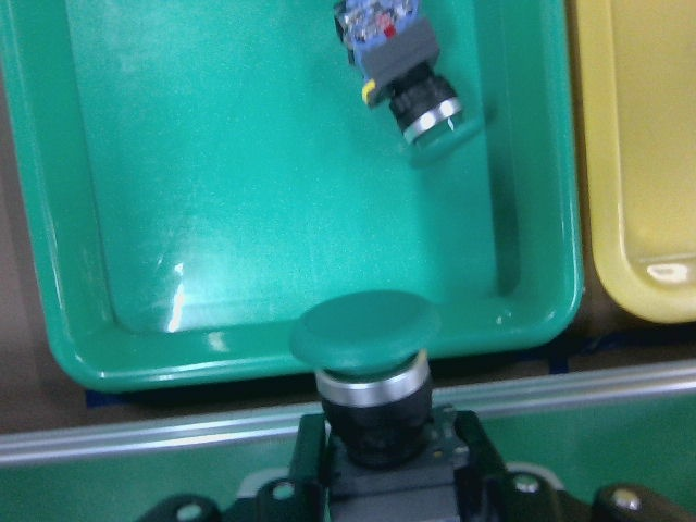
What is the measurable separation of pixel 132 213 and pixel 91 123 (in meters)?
0.048

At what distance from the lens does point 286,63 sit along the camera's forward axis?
246 millimetres

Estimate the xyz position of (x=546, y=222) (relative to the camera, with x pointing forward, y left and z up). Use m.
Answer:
(0.237, -0.092, 0.018)

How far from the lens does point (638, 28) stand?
0.793 ft

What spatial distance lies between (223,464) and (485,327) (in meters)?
0.131

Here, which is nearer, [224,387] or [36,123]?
[36,123]

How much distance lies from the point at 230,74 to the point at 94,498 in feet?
0.646

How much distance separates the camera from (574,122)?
227 mm

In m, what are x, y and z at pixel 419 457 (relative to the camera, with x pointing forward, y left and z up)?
(0.126, -0.017, -0.049)

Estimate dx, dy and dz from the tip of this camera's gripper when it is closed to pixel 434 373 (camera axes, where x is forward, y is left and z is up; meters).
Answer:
(0.103, -0.032, -0.001)

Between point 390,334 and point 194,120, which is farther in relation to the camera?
point 194,120

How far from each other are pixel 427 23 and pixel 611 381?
167 millimetres

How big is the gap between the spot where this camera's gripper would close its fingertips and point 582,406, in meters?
0.085

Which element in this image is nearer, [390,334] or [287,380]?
[390,334]

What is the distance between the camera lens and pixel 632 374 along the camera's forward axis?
0.208 meters

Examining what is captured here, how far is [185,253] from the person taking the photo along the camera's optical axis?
25.7 cm

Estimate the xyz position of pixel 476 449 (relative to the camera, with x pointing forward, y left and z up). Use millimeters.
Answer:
(123, -31, -46)

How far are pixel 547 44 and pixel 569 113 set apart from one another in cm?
3.2

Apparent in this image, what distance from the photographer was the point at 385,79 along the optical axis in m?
0.217

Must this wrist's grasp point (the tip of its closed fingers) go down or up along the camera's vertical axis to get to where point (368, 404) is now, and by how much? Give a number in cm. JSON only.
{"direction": "up", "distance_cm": 2.5}

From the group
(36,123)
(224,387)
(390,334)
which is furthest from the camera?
(224,387)

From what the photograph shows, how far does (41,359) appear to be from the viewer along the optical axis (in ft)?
0.872

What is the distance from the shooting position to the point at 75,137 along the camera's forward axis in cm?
24.6

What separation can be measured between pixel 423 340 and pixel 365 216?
14.0cm

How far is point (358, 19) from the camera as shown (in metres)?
0.215

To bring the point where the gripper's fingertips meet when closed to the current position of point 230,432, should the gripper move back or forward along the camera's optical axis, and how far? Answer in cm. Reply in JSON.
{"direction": "forward", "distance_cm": 4.2}

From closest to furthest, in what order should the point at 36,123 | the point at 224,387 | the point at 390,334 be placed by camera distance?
the point at 390,334, the point at 36,123, the point at 224,387
